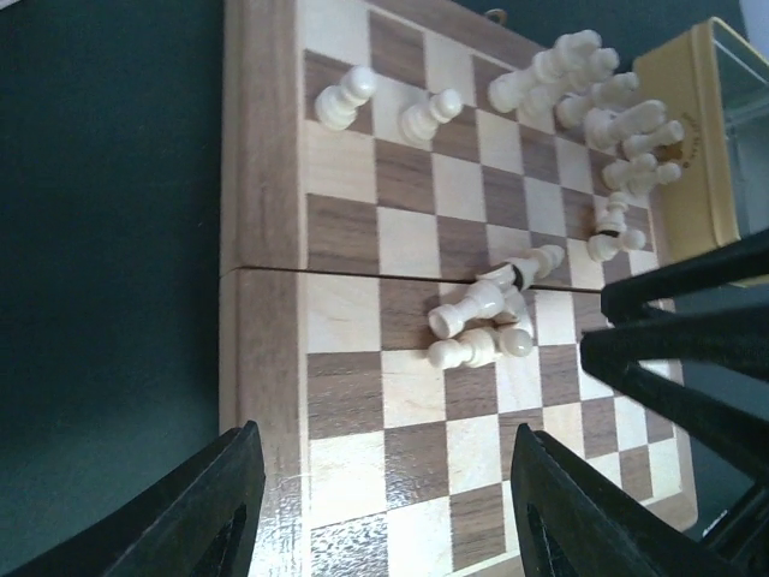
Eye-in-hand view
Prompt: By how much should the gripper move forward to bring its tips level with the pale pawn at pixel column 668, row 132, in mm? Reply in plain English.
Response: The remaining forward travel before the fingers are even with the pale pawn at pixel column 668, row 132 is 228 millimeters.

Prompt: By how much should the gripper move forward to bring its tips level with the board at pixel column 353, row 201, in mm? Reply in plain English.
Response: The remaining forward travel before the fingers are even with the board at pixel column 353, row 201 is 110 millimeters.

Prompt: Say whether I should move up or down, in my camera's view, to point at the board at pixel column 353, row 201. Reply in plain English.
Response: From the wrist cam's viewpoint, getting the tool on the board at pixel column 353, row 201 means going up.

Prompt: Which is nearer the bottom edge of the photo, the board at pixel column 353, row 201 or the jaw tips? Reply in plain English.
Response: The jaw tips are closer to the bottom edge than the board at pixel column 353, row 201.

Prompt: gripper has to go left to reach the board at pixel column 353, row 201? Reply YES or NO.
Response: YES.

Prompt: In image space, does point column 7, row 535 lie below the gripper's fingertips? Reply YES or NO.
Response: YES.

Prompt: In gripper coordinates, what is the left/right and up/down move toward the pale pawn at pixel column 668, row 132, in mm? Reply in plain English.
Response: The in-plane displacement from the gripper axis to the pale pawn at pixel column 668, row 132 amounts to 167 millimeters right and 36 millimeters up.

